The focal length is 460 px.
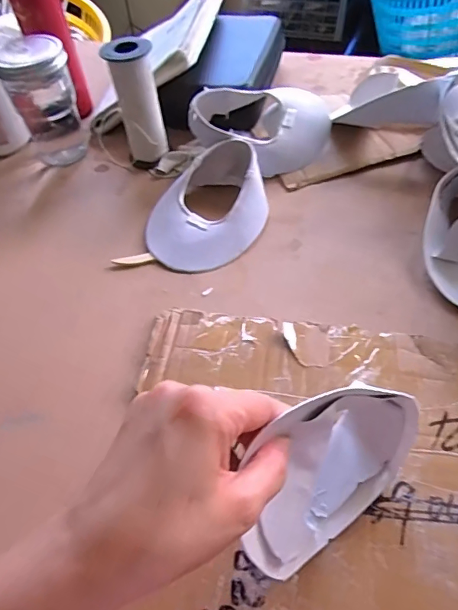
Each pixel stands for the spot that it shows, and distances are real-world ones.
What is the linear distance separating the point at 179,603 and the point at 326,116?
55.0 centimetres

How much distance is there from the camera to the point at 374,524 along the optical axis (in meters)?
0.324

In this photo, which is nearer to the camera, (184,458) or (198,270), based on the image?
(184,458)

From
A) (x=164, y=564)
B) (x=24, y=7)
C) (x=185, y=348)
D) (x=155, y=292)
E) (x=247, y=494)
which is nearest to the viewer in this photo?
(x=164, y=564)

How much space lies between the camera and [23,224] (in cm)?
56.2

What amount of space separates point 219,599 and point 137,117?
0.507m

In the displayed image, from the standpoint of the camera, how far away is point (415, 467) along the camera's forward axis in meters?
0.346

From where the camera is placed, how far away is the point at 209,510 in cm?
18.5

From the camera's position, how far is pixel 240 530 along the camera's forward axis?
19.2cm

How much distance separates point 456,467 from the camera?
34.5 cm

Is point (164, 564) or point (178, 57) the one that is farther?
point (178, 57)

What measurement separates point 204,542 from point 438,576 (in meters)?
0.209

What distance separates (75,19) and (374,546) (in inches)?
62.85

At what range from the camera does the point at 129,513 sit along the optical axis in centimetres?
17.6

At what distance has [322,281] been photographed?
47.3 centimetres

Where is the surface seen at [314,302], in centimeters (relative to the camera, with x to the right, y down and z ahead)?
(8.5, -0.3, 45.9)

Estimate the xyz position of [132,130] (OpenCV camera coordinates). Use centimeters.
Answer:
(-12.2, -22.1, 58.3)

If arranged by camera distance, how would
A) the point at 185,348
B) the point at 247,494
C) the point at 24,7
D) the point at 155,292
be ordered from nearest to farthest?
the point at 247,494
the point at 185,348
the point at 155,292
the point at 24,7

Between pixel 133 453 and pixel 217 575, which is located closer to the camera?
pixel 133 453

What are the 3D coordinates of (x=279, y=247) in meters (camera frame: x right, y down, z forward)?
(0.055, -0.062, 0.500)

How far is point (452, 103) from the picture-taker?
1.766 ft

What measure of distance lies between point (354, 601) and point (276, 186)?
43.2 centimetres

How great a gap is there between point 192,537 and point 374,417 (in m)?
0.202
